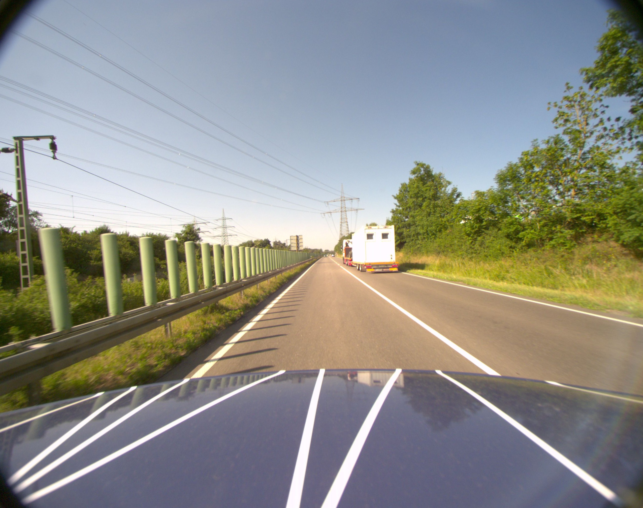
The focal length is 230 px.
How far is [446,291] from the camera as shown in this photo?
30.4 ft

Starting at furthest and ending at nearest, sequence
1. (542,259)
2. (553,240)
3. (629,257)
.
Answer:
(553,240), (542,259), (629,257)

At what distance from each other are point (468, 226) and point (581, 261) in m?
6.61

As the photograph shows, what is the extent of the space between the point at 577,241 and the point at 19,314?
805 inches

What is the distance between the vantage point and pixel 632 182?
809 cm

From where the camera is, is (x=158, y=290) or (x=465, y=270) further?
(x=465, y=270)

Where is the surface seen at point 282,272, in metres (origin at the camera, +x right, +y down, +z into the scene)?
(-2.60, 1.01, 14.46)

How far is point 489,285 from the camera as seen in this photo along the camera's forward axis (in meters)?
10.3

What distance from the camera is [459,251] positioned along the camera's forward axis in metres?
17.3

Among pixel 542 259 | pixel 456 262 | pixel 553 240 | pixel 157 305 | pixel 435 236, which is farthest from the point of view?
pixel 435 236

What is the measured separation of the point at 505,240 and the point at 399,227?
6077mm

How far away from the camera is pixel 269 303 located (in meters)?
7.97

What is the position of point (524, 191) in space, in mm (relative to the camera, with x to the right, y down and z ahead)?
(10376, -3319, 11608)

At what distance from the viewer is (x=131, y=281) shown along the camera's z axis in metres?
7.36

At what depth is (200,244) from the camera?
6819cm

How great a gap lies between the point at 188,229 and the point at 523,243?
62.7 m

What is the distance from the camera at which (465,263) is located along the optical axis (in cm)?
1580

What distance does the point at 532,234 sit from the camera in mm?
11408

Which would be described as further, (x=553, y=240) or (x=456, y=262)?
(x=456, y=262)

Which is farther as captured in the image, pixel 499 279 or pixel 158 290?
pixel 499 279

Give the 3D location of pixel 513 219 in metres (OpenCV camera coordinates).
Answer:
(10.95, -2.13, 12.93)

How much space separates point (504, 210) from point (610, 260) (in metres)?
5.18

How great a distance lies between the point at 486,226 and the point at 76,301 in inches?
772
